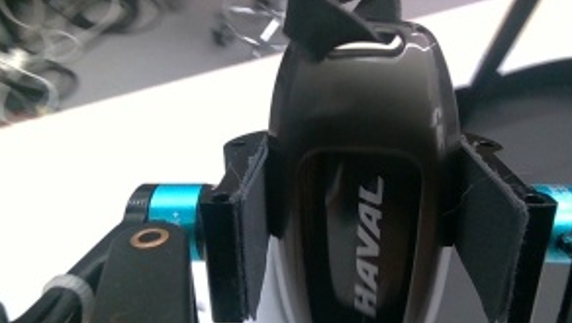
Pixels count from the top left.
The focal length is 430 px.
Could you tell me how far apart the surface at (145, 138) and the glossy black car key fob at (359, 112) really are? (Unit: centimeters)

19.6 cm

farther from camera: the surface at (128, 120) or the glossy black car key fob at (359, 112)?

the surface at (128, 120)

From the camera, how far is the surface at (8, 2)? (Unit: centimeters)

126.4 cm

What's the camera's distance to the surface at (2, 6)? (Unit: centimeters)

119.5 cm

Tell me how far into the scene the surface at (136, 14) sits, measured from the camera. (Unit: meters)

1.342 m

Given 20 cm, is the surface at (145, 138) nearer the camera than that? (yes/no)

no

